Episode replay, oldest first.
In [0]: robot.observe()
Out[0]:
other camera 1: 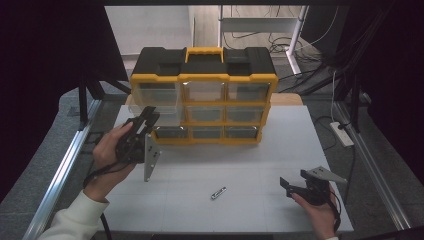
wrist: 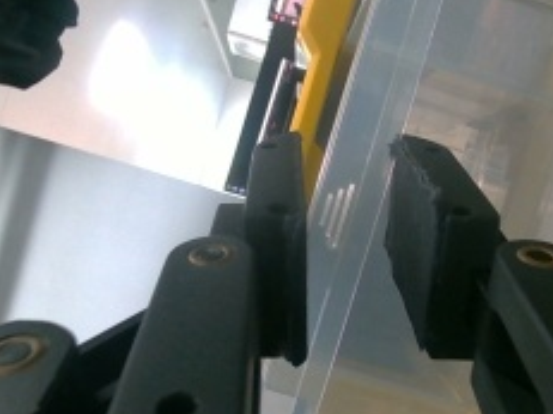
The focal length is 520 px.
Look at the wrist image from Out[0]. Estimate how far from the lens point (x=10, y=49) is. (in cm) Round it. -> About 137cm.
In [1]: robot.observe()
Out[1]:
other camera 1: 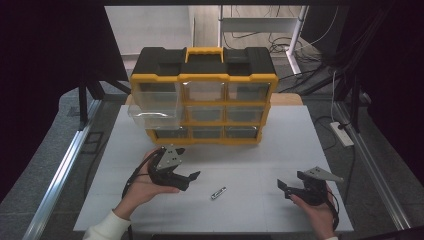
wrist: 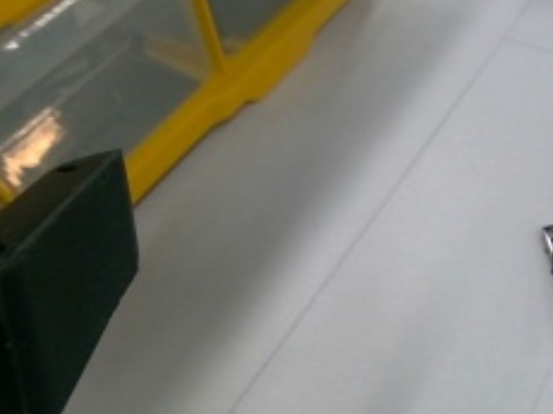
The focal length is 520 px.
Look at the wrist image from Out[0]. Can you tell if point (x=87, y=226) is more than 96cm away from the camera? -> Yes.
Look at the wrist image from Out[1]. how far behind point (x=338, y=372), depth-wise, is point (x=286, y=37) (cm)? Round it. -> My estimate is 9cm.
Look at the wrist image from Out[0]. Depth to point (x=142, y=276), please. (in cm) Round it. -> Around 143cm.
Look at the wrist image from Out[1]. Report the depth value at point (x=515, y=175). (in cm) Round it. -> Around 24cm.
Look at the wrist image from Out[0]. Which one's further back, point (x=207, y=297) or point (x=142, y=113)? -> I think point (x=142, y=113).
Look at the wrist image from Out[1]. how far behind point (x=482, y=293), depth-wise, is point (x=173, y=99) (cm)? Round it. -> About 6cm further away.
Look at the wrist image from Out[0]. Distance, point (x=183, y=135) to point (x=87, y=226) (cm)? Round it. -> Looks like 91cm.
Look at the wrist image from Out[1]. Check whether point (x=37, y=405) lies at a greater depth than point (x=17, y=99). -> No.
